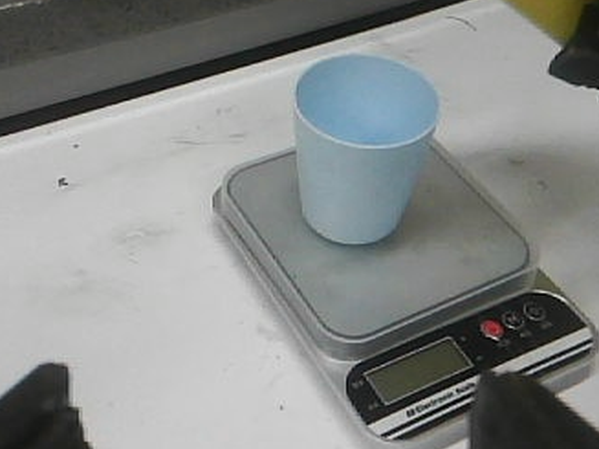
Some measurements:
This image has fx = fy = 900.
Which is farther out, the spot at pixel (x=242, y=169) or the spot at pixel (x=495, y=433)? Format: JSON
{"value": "spot at pixel (x=242, y=169)"}
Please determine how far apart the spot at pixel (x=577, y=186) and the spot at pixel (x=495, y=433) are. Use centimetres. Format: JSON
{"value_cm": 51.4}
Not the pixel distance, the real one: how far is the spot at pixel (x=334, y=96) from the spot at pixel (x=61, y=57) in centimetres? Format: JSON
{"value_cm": 20.7}
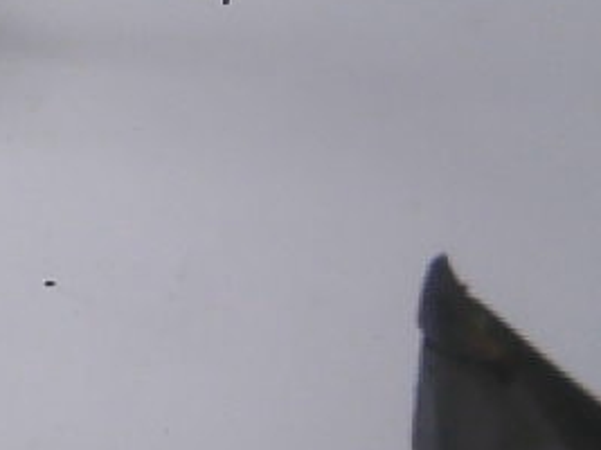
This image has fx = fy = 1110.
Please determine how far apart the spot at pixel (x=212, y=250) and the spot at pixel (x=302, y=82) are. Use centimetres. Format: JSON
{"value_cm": 7.6}
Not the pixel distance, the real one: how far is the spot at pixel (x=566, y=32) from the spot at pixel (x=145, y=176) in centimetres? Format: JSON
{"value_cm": 17.2}
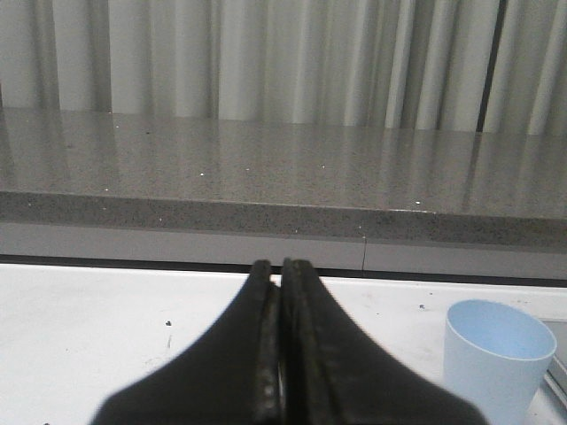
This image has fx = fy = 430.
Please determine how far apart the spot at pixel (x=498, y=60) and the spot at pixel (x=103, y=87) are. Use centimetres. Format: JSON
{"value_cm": 89.8}
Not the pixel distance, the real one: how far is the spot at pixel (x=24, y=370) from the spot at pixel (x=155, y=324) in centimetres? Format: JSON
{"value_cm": 11.7}
